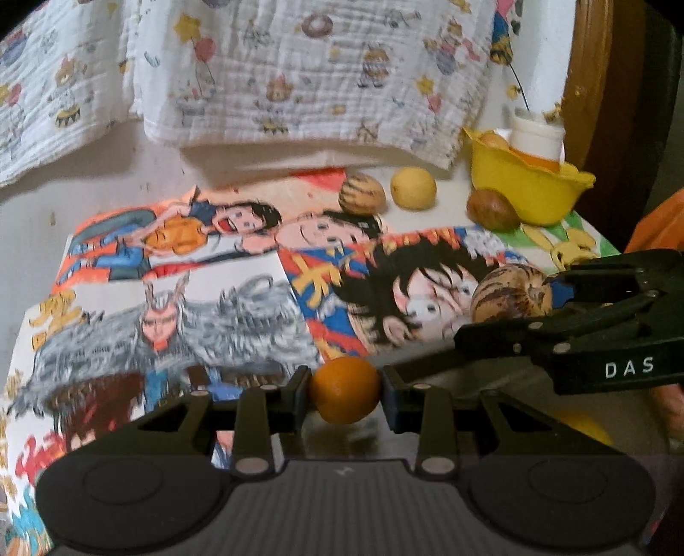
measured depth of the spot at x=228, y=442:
151 mm
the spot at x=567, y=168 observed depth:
413 mm
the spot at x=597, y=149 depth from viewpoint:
394 mm
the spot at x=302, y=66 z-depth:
285 mm
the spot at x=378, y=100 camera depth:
347 mm
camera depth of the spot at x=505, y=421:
75 mm
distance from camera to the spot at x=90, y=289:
216 mm
